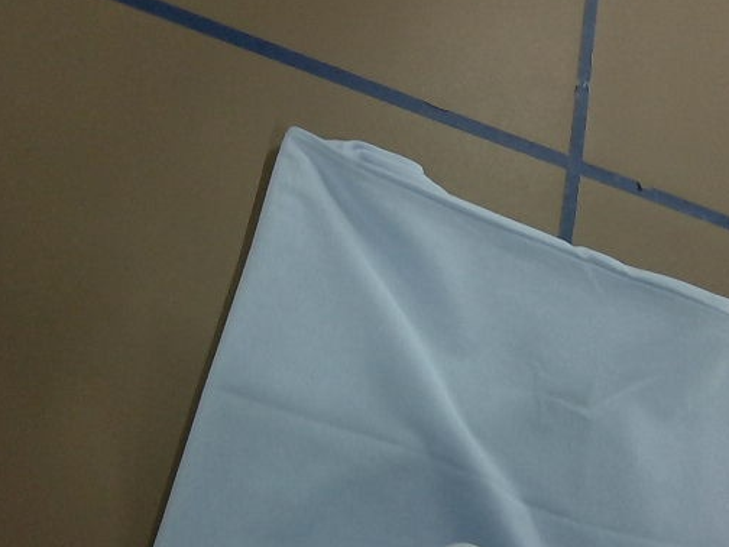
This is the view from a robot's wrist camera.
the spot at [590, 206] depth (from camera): 0.402 m
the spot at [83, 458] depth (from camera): 0.287 m
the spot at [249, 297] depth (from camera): 0.324 m
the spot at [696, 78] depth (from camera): 0.458 m
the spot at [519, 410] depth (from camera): 0.350 m
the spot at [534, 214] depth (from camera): 0.388 m
